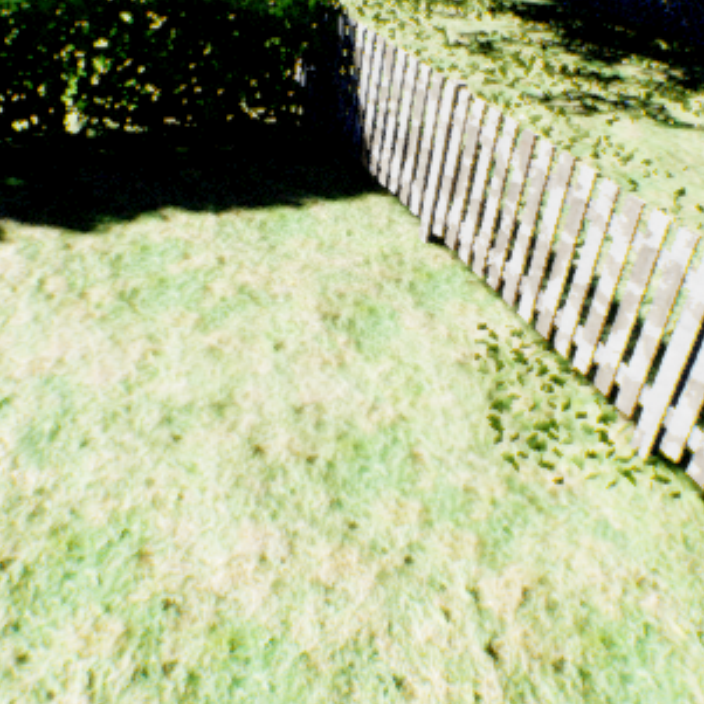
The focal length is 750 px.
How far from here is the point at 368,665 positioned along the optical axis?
339 centimetres

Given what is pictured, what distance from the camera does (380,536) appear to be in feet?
12.7

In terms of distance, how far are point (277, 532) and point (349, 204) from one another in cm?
352

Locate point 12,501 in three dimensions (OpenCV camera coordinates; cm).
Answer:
(-160, 66, 380)

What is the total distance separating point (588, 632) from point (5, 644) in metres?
2.45

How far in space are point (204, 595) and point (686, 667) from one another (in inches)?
83.5

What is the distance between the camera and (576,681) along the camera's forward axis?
135 inches

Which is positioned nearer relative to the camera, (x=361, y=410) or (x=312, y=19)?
(x=361, y=410)

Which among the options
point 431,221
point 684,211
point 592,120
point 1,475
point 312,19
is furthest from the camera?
point 592,120

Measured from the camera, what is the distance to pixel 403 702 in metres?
3.29

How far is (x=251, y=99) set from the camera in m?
6.68

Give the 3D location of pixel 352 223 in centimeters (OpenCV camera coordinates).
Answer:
(1, -113, 632)

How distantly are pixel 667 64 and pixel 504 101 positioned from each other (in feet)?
15.0

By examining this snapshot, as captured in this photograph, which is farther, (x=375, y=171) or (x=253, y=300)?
(x=375, y=171)

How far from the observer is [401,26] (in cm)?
1168

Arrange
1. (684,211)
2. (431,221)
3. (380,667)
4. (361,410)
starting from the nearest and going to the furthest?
(380,667)
(361,410)
(431,221)
(684,211)

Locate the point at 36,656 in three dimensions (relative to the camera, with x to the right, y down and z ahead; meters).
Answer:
(-1.23, 1.15, 3.27)

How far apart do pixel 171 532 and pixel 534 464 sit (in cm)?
198

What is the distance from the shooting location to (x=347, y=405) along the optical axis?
4568 mm

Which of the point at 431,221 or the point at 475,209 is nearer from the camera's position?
the point at 475,209

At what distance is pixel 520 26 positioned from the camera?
13.0 meters

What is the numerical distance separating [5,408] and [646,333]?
3.56m

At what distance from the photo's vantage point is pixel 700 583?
389 cm
